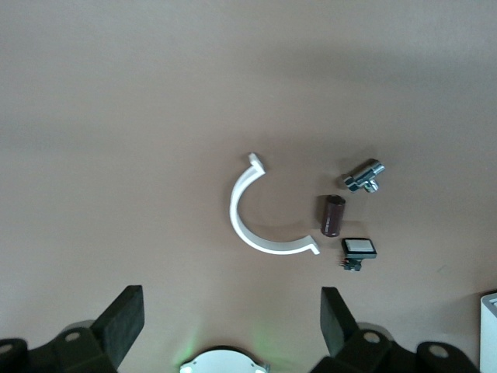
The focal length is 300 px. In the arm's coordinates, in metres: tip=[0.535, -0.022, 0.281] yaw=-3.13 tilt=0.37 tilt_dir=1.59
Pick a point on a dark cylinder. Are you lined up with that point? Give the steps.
Dark cylinder: at (335, 203)
Going straight down, the gripper lands at: (241, 142)
Gap right in the picture ≈ 0.137 m
Gap up in the picture ≈ -0.093 m
Picture right, in the arm's axes = (cos(yaw), sin(yaw)) = (cos(-3.13), sin(-3.13)) = (-1.000, -0.012)
Picture up, in the arm's axes = (-sin(yaw), cos(yaw)) = (0.012, -1.000)
Move = gap right × picture right + gap up × picture up = 0.137 × (-1.000, -0.012) + (-0.093) × (0.012, -1.000) = (-0.138, 0.091) m
Target = tip + move = (0.535, -0.022) + (-0.138, 0.091) = (0.397, 0.069) m
Distance to move = √((-0.138)² + 0.091²) = 0.165 m
Lined up (within 0.02 m)? 0.165 ≥ 0.02, so no
